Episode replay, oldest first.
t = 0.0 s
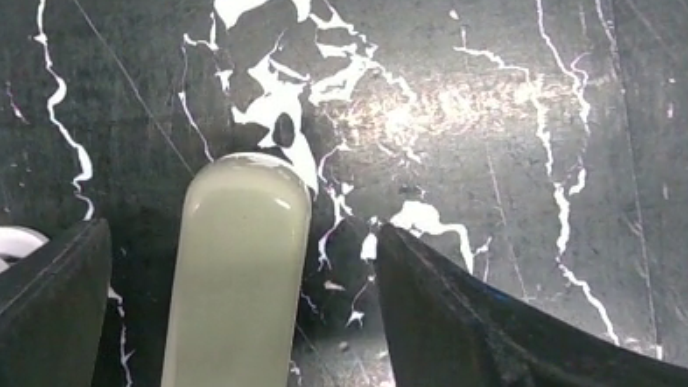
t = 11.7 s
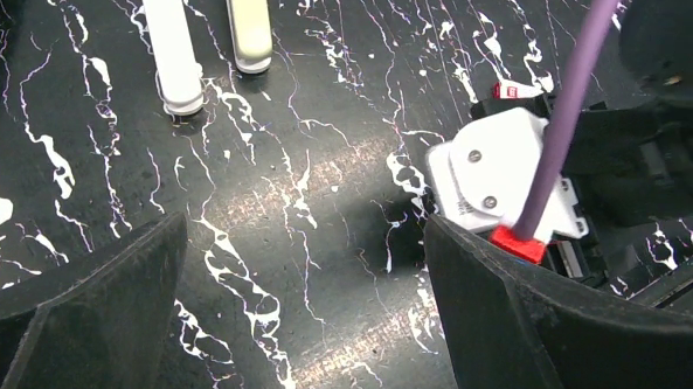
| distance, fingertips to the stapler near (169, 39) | 9.4 inches. |
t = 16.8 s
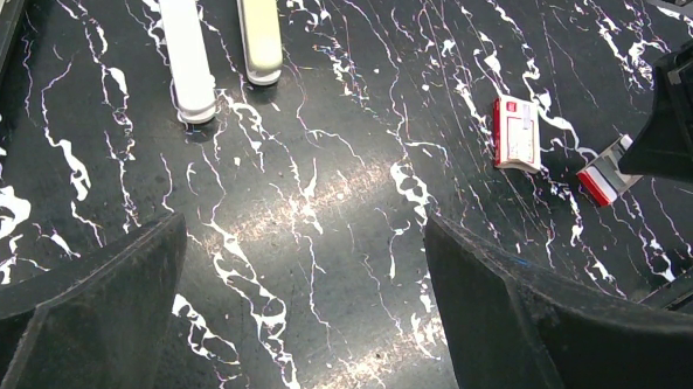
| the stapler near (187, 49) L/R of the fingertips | Left. |
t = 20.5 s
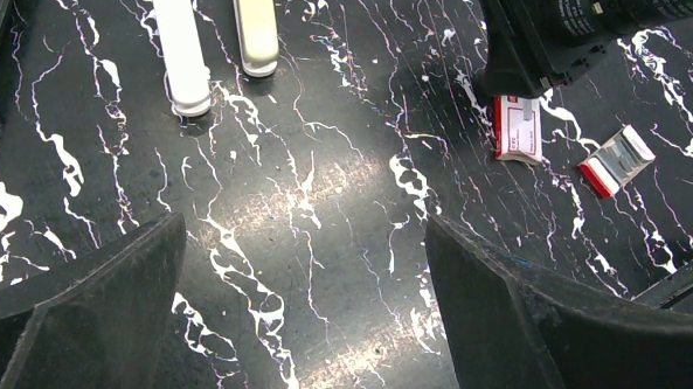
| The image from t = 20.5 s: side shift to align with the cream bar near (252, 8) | Left 1.7 inches. |
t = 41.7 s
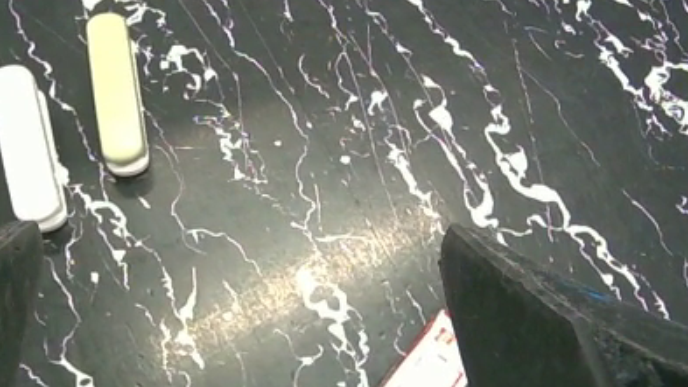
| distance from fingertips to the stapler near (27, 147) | 12.5 inches. |
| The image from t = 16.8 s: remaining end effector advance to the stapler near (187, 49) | 8.5 inches. |
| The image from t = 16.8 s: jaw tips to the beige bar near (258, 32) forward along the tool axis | 9.4 inches. |
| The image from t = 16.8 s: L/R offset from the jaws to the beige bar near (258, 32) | Left 1.6 inches. |
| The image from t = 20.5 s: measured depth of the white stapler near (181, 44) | 13.5 inches. |
